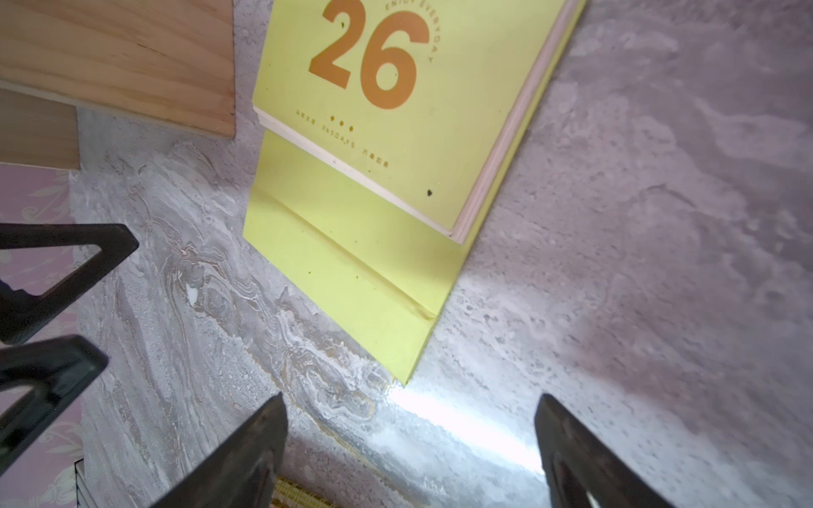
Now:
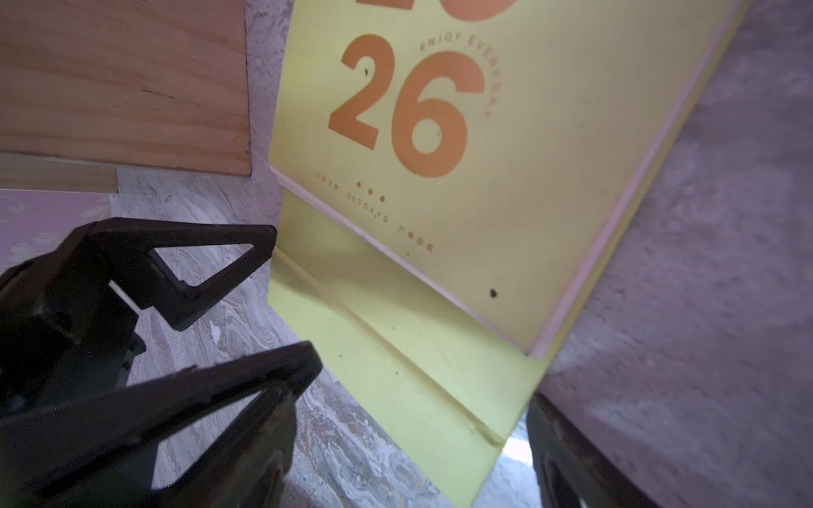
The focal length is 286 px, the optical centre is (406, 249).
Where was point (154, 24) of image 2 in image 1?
out of view
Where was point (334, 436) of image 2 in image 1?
[312, 365]
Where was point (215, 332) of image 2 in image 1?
[191, 294]
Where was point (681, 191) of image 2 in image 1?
[568, 116]
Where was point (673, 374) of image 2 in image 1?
[566, 247]
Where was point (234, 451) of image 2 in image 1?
on the gripper
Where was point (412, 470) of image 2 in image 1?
[381, 375]
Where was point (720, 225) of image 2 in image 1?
[590, 137]
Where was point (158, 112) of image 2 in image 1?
[151, 66]
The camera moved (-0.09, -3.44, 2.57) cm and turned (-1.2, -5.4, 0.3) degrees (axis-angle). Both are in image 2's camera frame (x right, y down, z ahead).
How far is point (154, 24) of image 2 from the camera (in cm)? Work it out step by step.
Match in image 1: out of view, so can't triangulate
Estimated depth ≈ 14.7 cm
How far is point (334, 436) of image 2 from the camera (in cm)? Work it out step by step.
Match in image 1: (312, 365)
Lens distortion: small, but non-square pixels can throw off triangulation
Estimated depth ≈ 16.3 cm
